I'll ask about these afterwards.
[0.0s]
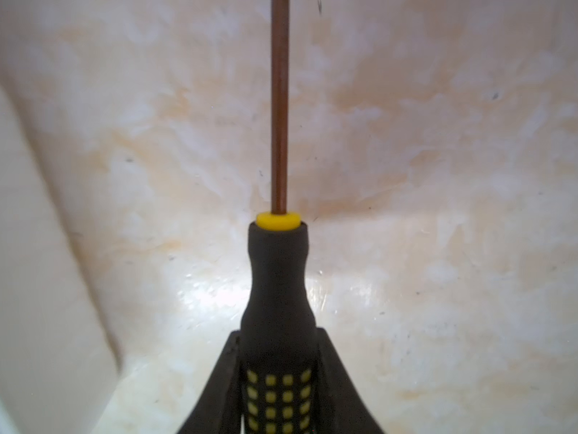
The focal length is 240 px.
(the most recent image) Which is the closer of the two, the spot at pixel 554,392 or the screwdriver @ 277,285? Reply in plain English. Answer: Looks like the screwdriver @ 277,285.
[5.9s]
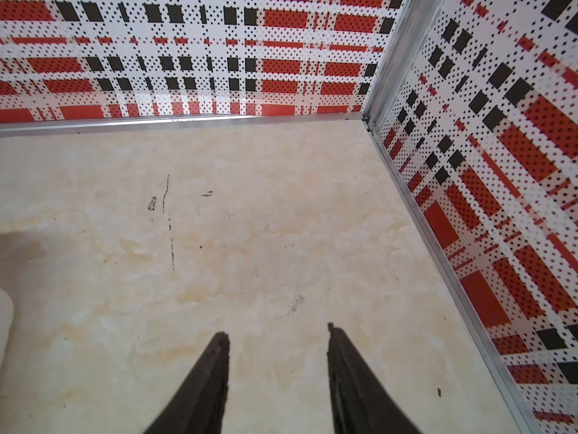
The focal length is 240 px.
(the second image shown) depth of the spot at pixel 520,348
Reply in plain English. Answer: 32.2 cm from the camera.
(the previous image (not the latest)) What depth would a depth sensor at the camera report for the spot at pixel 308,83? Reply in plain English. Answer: It's roughly 11.5 cm from the lens.
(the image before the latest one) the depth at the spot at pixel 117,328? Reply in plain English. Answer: Roughly 15.2 cm from the viewpoint.
